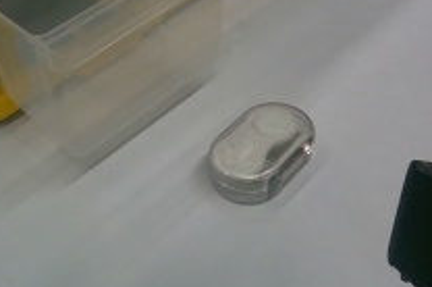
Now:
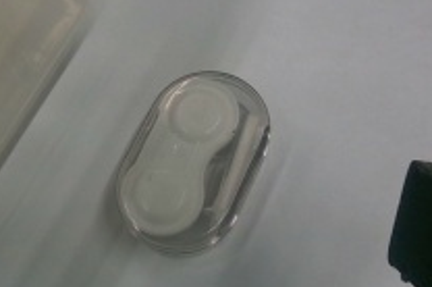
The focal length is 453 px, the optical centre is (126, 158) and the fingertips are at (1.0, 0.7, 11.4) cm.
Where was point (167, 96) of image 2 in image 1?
[254, 111]
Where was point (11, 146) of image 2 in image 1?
[145, 127]
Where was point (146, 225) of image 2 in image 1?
[224, 169]
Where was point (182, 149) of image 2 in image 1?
[256, 138]
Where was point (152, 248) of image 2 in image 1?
[221, 195]
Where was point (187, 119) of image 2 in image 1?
[263, 124]
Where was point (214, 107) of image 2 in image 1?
[282, 121]
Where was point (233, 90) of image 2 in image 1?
[296, 117]
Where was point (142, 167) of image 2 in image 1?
[229, 141]
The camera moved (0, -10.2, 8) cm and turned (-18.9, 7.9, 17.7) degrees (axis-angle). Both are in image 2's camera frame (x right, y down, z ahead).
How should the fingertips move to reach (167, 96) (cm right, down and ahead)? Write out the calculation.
Same point in image 1: (254, 111)
Lens distortion: small
With the camera's turn undone = (254, 111) rotated by (18.9, -7.9, -17.7) degrees = (153, -77)
Shift in y = -77 − 96 = -173 px
Pixels from centre = -77 − 158 = -235 px
Depth = (focal length × move down − pixels from centre × move ahead) / shift = (453 × (-10.2) − (-235) × 8) / (-173) = (-4620.6 − (-1880)) / (-173) = -2740.6 / (-173) = 15.8 cm
Right of the camera = (x − centre x) × depth / focal length = (167 − 126) × 15.8 / 453 = 1.4 cm
Down from the camera = (y − centre y) × depth / focal length = (96 − 158) × 15.8 / 453 = -2.2 cm
Offset = (right, down, depth) − fingertips = (1.4, -2.2, 15.8) − (1.0, 0.7, 11.4) = (0.4, -2.9, 4.4) cm
Between the fingers? no
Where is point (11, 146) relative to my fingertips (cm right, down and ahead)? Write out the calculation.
Same point in image 1: (145, 127)
Lens distortion: small
With the camera's turn undone = (145, 127) rotated by (18.9, -7.9, -17.7) degrees = (46, -26)
Shift in y = -26 − 146 = -172 px
Pixels from centre = -26 − 158 = -184 px
Depth = (focal length × move down − pixels from centre × move ahead) / shift = (453 × (-10.2) − (-184) × 8) / (-172) = (-4620.6 − (-1472)) / (-172) = -3148.6 / (-172) = 18.3 cm
Right of the camera = (x − centre x) × depth / focal length = (11 − 126) × 18.3 / 453 = -4.6 cm
Down from the camera = (y − centre y) × depth / focal length = (146 − 158) × 18.3 / 453 = -0.5 cm
Offset = (right, down, depth) − fingertips = (-4.6, -0.5, 18.3) − (1.0, 0.7, 11.4) = (-5.6, -1.2, 6.9) cm
Between the fingers? no
